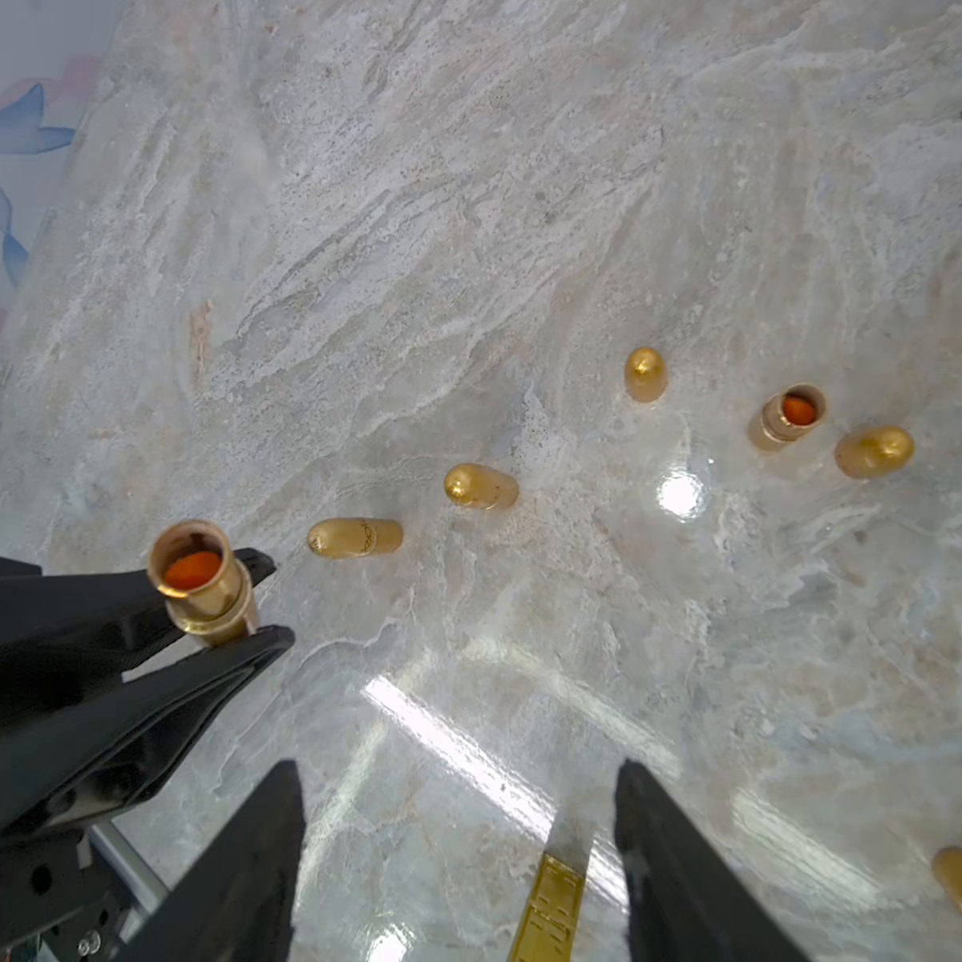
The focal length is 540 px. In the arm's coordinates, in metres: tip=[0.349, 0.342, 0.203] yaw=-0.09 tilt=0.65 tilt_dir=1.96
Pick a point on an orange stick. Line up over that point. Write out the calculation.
Orange stick: at (191, 567)
Going straight down, the gripper lands at: (592, 630)
Offset right in the image ≈ -0.063 m
Offset up in the image ≈ 0.034 m
Image right, in the arm's axes = (cos(yaw), sin(yaw)) = (cos(-0.09), sin(-0.09)) = (0.996, -0.090)
Image up, in the arm's axes = (-sin(yaw), cos(yaw)) = (0.090, 0.996)
Move = offset right · image right + offset up · image up = -0.063 · (0.996, -0.090) + 0.034 · (0.090, 0.996) = (-0.060, 0.040) m
New position = tip + move = (0.349, 0.342) + (-0.060, 0.040) = (0.289, 0.382) m
Length of the move = √((-0.060)² + 0.040²) = 0.072 m
Already lined up (within 0.02 m)? 0.072 ≥ 0.02, so no
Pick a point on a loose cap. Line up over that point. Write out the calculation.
Loose cap: at (355, 536)
Going straight down, the gripper lands at: (592, 630)
Offset right in the image ≈ -0.106 m
Offset up in the image ≈ 0.043 m
Image right, in the arm's axes = (cos(yaw), sin(yaw)) = (cos(-0.09), sin(-0.09)) = (0.996, -0.090)
Image up, in the arm's axes = (-sin(yaw), cos(yaw)) = (0.090, 0.996)
Move = offset right · image right + offset up · image up = -0.106 · (0.996, -0.090) + 0.043 · (0.090, 0.996) = (-0.102, 0.052) m
New position = tip + move = (0.349, 0.342) + (-0.102, 0.052) = (0.247, 0.394) m
Length of the move = √((-0.102)² + 0.052²) = 0.114 m
Already lined up (within 0.02 m)? 0.114 ≥ 0.02, so no
